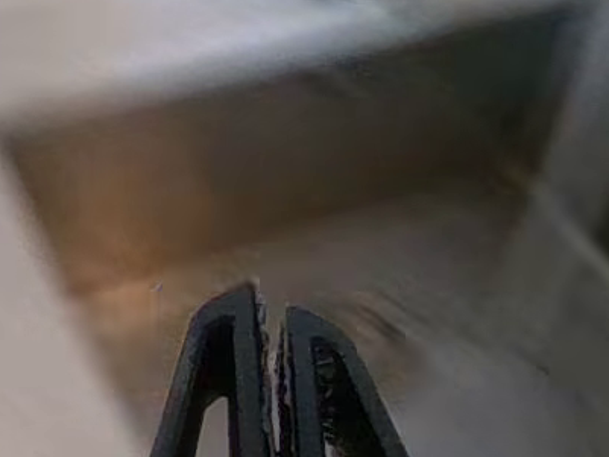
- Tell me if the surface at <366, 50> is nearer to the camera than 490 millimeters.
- No
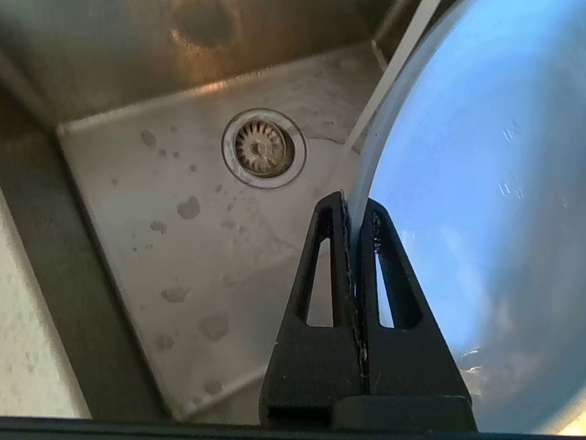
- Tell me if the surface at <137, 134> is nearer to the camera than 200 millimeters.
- No
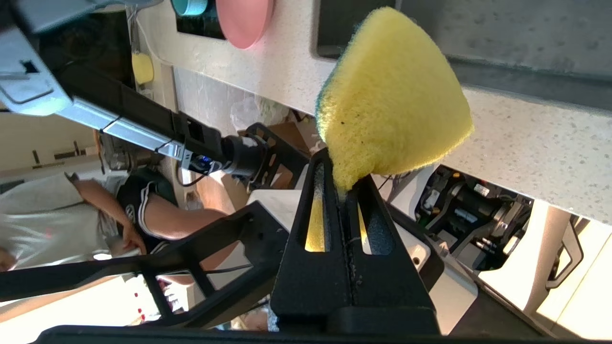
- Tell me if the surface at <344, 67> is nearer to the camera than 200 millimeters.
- Yes
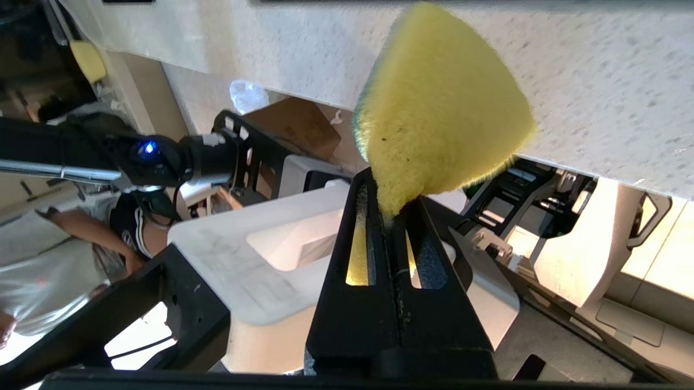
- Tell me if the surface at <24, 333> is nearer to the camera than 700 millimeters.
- No
